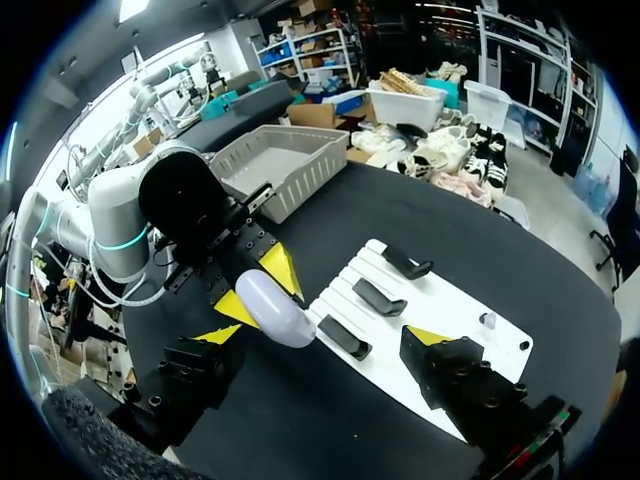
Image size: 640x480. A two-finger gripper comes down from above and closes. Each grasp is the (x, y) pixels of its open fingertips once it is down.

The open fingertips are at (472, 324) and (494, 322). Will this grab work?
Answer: Yes

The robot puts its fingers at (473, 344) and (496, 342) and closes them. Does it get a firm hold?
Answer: No

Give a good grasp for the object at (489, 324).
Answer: [[463, 328], [500, 316]]

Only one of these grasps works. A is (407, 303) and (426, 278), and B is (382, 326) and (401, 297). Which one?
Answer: B

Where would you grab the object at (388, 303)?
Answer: [[367, 317], [387, 291]]

